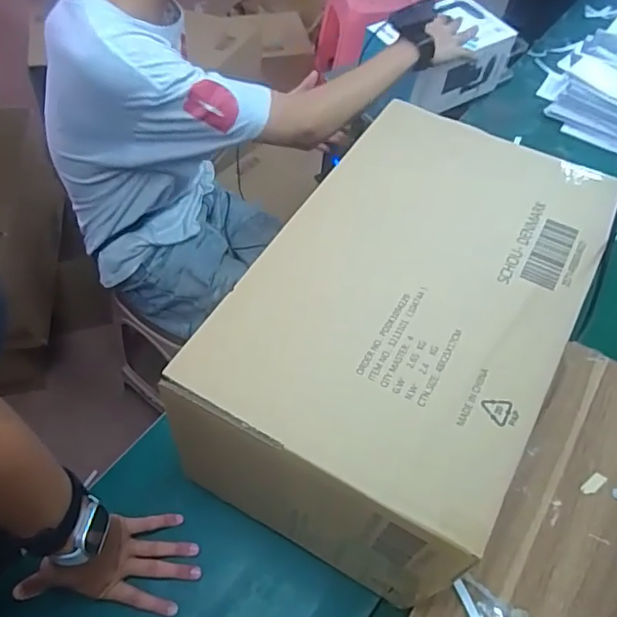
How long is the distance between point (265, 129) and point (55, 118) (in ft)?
1.058

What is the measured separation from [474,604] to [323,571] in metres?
0.162

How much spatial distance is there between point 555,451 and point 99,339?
47.50 inches

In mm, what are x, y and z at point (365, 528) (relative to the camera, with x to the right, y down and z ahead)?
(48, 192, 471)

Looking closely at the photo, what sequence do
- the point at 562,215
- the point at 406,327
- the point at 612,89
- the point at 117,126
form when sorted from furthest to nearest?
the point at 612,89, the point at 117,126, the point at 562,215, the point at 406,327

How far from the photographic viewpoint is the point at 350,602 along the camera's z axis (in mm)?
587

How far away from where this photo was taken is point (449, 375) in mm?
486

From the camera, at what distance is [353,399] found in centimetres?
47.2

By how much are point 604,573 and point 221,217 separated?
831 millimetres

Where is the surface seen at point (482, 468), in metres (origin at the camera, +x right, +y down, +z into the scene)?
(0.137, 0.128, 0.441)

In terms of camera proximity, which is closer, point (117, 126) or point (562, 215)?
point (562, 215)

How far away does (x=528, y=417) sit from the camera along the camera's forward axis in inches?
18.47

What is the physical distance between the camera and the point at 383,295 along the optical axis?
533mm

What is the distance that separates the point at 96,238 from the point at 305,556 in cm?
67.9

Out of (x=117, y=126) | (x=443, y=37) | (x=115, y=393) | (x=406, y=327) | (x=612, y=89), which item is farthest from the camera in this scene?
(x=115, y=393)

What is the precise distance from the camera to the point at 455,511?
1.363 ft

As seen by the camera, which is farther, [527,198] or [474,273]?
[527,198]

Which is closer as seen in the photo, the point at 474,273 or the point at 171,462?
the point at 474,273

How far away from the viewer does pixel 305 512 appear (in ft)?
1.746

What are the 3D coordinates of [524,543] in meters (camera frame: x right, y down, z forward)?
(0.243, 0.269, 0.627)

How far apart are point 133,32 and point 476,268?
518mm

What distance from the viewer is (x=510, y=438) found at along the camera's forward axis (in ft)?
1.505

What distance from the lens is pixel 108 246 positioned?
0.986m
